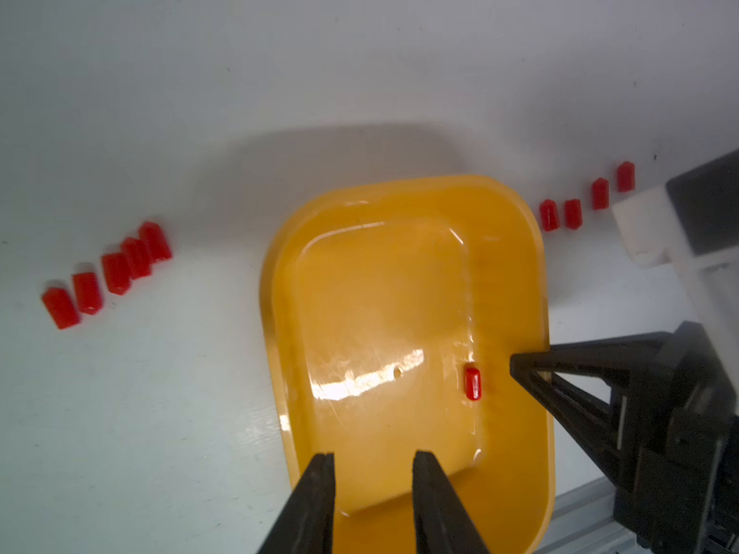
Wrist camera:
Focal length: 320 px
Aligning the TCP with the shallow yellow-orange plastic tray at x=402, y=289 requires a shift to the right.
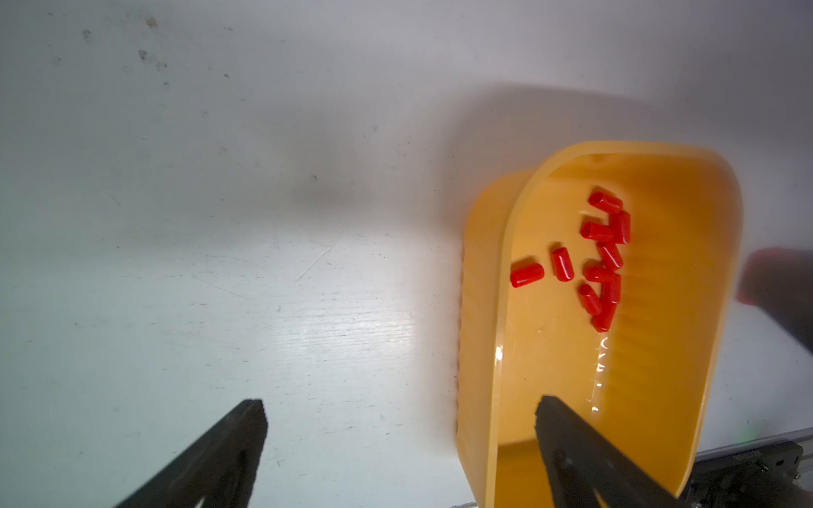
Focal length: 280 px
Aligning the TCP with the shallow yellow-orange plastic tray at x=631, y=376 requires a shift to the right.
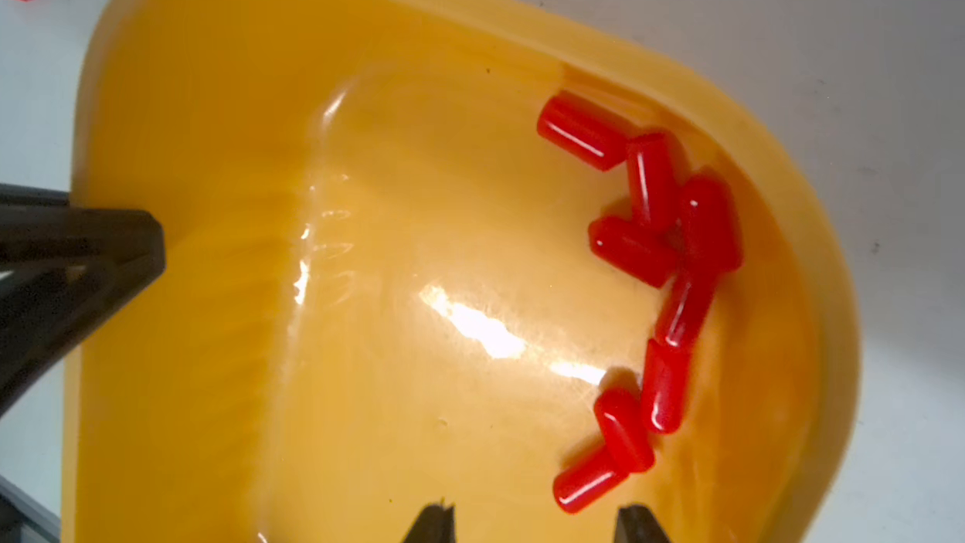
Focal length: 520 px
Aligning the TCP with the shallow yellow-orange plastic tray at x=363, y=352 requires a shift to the left.
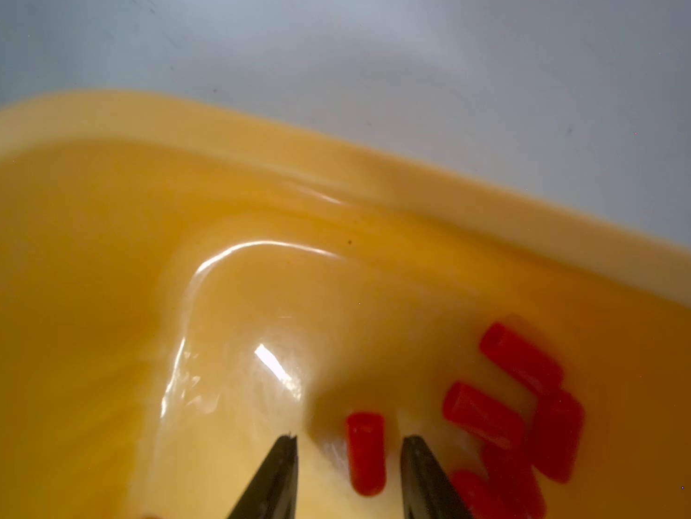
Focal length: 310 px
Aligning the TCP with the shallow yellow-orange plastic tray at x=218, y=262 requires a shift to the left.
